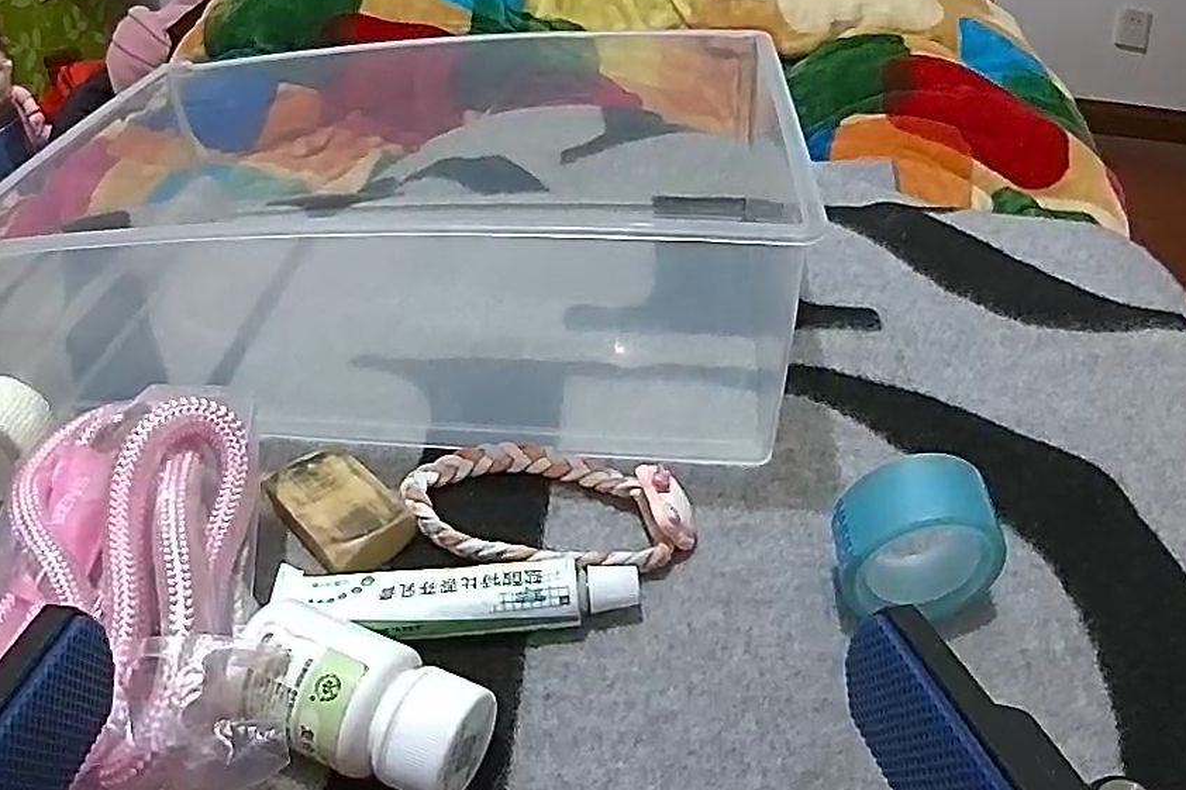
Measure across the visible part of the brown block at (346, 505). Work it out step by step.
Physical size ≈ 2.7 cm
Opposite edges: (298, 543), (381, 479)
Size in pixels = √((381 - 298)² + (543 - 479)²) = 105 px
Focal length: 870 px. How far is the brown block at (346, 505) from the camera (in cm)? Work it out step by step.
Depth = focal length · physical size / size in pixels = 870 · 2.7 / 105 = 22.4 cm
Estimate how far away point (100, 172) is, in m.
0.310
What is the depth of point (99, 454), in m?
0.208
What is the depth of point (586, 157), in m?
0.337
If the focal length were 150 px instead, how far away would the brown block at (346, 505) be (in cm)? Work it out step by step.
Depth = focal length · physical size / size in pixels = 150 · 2.7 / 105 = 3.9 cm
